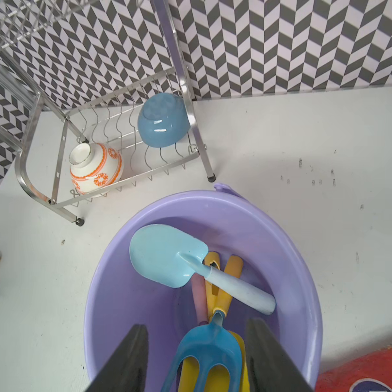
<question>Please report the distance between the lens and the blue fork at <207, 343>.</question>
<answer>23.8 cm</answer>
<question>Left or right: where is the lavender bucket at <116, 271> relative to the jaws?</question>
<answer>left</answer>
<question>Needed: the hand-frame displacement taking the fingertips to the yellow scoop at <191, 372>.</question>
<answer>0.7 cm to the right; 15.5 cm down; 6.8 cm forward</answer>
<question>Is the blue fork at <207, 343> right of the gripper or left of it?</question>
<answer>right</answer>
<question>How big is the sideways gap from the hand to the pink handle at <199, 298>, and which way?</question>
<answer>2.2 cm to the right</answer>
